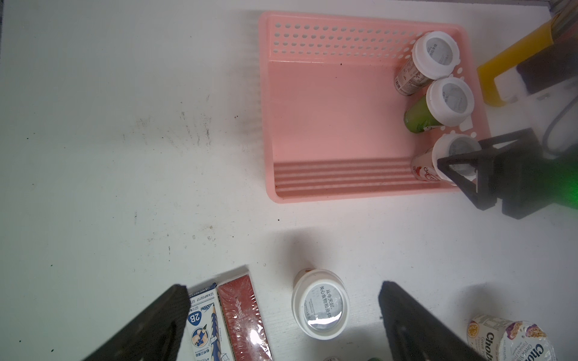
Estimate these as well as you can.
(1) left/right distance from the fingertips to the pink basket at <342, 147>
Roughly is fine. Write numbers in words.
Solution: right: ten centimetres
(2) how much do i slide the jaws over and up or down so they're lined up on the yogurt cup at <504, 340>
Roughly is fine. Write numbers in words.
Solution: right: thirty-one centimetres, down: twenty-three centimetres
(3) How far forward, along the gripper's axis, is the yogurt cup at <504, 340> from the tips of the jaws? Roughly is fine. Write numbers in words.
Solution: nine centimetres
